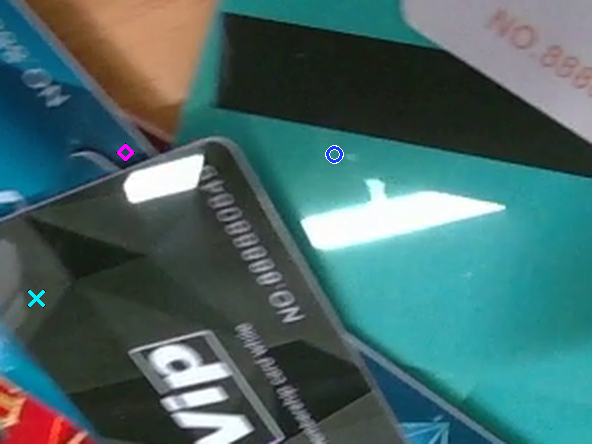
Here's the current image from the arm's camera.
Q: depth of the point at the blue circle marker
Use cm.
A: Its depth is about 10.1 cm.
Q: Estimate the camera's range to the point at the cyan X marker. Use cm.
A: I'd estimate 12.1 cm.
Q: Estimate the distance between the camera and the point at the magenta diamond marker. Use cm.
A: Roughly 10.5 cm from the viewpoint.
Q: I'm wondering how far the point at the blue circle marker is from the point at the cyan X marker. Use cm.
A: roughly 5.4 cm
